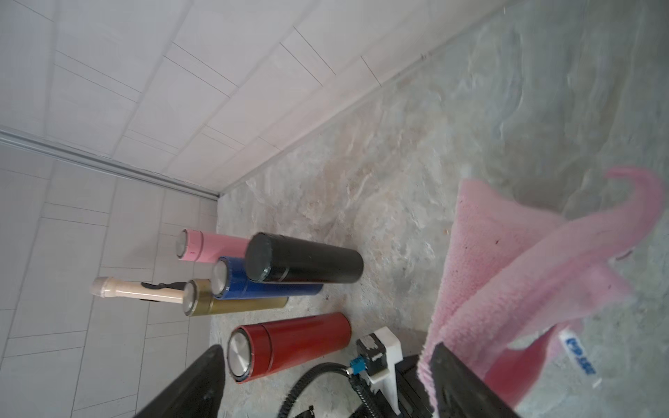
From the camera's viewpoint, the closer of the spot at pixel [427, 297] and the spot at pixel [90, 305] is the spot at pixel [427, 297].
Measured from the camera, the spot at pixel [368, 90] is 51.0 centimetres away.
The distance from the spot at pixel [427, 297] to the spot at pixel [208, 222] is 85.1 centimetres.
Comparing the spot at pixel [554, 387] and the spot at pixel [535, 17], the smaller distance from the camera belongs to the spot at pixel [554, 387].
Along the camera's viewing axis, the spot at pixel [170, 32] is 37.9 centimetres out.
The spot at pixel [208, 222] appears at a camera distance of 94.5 centimetres.
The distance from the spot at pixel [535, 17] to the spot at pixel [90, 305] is 115.0 centimetres.
